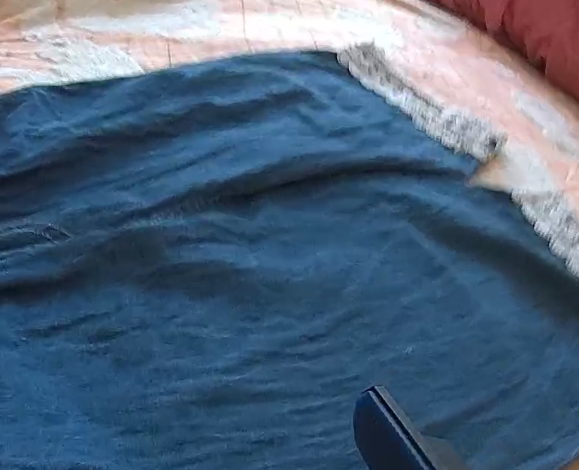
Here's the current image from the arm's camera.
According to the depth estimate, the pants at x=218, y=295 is 20.2 cm from the camera.
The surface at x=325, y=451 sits 16.1 cm from the camera.
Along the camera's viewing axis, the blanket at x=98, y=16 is 45.8 cm out.
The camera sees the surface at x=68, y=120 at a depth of 27.9 cm.
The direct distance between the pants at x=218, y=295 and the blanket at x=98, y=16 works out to 42.1 cm.
